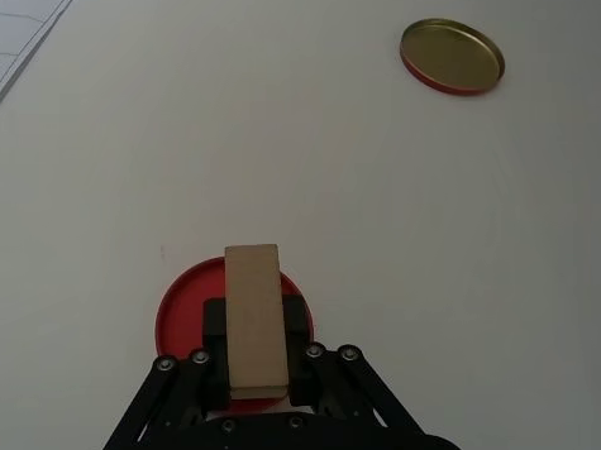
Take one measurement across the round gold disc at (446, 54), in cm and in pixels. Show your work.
True span ~ 6.7 cm
Edges: (402, 33), (499, 81)
Span in the image = sqrt((499 - 402)**2 + (81 - 33)**2) = 108 px
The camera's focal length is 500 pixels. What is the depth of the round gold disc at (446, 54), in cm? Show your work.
Distance = focal length * true span / span in the image = 500 * 6.7 / 108 = 31.0 cm
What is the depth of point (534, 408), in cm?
20.6
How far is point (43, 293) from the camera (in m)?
0.214
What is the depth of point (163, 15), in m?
0.317
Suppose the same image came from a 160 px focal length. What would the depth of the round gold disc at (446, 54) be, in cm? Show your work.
Distance = focal length * true span / span in the image = 160 * 6.7 / 108 = 9.9 cm
